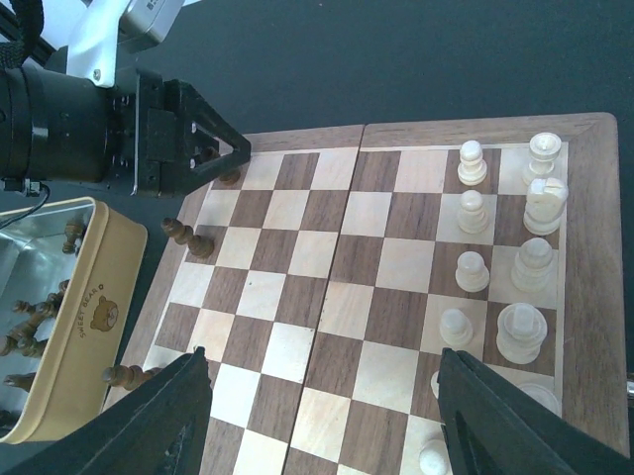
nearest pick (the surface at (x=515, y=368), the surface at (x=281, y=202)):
The surface at (x=515, y=368).
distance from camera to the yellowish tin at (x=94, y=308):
11.5 inches.
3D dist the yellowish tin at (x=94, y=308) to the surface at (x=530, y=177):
12.1 inches.
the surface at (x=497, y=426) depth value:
2.5 inches.
